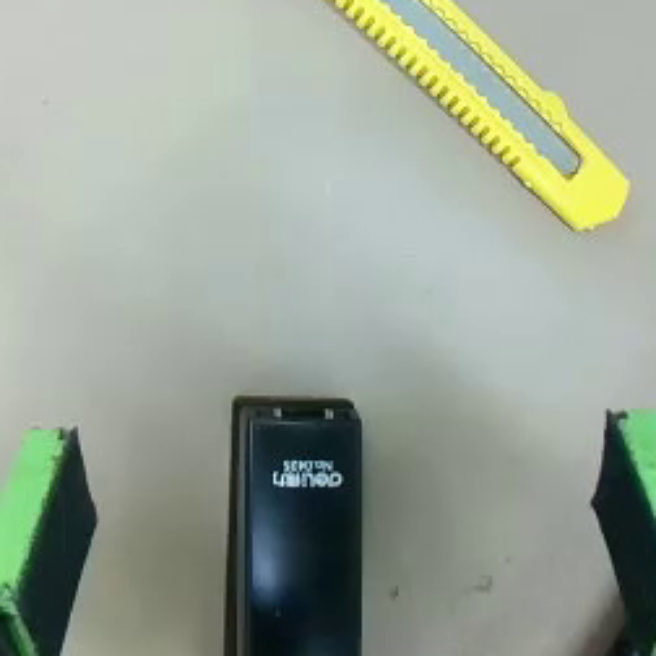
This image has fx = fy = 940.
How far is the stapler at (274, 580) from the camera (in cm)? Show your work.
Real size ≈ 3.1 cm
Edge pixels: (228, 579), (361, 583)
Size in pixels = √((361 − 228)² + (583 − 579)²) = 133 px
Distance = focal length × real size / size in pixels = 940 × 3.1 / 133 = 21.9 cm
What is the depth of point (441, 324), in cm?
25.4
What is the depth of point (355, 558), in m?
0.211
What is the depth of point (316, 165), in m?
0.255
